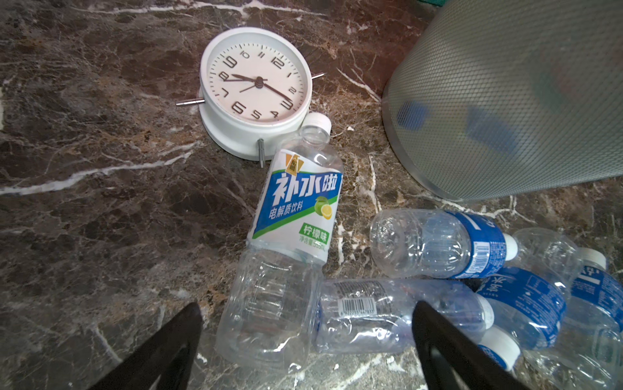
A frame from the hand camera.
**If the gripper drifted off the clock and ended up over the barcode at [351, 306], which way did it drift, right or left?**
Right.

**If a depth image from this camera shows near things brighter, would the white-labelled bottle at [269, 313] appear brighter than the clock?**
Yes.

**Would at least one of these be false in the camera view: 'the clock is left of the gripper', 'the gripper is right of the clock'?**
No.

**If the arm drove the camera straight at either of the white-labelled bottle at [269, 313] or the clock at the same speed, which would leave less time to stop before impact?**
The white-labelled bottle.

